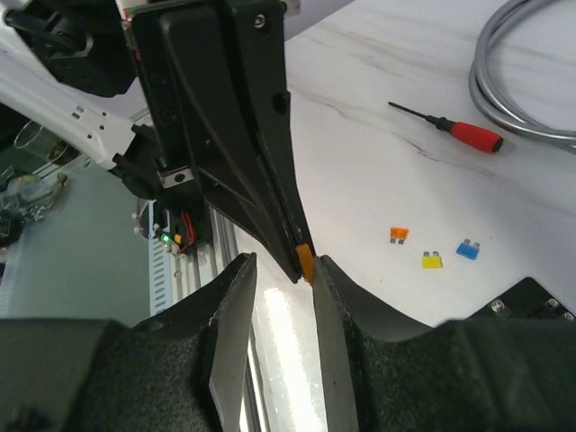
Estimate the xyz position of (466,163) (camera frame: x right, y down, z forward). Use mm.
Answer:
(208, -65, 414)

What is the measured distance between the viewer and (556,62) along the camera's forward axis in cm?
42.2

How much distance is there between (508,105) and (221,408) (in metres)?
0.459

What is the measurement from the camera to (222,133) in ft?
0.505

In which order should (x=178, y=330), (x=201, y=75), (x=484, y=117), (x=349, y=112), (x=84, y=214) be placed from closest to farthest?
(x=178, y=330)
(x=201, y=75)
(x=484, y=117)
(x=349, y=112)
(x=84, y=214)

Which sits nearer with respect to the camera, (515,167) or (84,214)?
(515,167)

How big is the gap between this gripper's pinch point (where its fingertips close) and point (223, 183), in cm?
5.7

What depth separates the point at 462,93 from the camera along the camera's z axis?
1.511 ft

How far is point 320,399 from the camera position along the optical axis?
0.363m

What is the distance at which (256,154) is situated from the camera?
6.38 inches

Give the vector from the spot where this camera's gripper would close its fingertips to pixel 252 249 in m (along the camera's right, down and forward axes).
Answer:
(-0.047, 0.026, 0.342)

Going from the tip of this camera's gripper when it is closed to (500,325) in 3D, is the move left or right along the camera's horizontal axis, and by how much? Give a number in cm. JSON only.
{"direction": "right", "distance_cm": 2.6}

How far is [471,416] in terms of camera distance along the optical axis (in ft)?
0.098

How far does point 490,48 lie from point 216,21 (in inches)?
18.43

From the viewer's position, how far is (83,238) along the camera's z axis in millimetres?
683

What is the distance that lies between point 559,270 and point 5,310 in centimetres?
89.7

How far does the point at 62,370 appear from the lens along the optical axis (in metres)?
0.030

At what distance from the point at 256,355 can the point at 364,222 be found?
206mm

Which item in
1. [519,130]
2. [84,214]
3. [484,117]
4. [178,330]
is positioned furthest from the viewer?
[84,214]

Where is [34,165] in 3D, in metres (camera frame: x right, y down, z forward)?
(-0.635, -0.132, 0.868)

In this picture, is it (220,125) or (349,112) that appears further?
(349,112)

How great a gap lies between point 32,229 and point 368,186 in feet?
2.491

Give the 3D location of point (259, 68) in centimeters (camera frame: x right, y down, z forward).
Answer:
(-1.3, -6.5, 15.3)

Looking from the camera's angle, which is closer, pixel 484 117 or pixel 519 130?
pixel 519 130

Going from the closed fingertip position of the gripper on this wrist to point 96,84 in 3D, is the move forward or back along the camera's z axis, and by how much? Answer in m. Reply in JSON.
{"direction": "forward", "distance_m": 0.105}

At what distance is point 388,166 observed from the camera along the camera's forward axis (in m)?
0.457

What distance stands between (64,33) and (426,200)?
1.226 feet
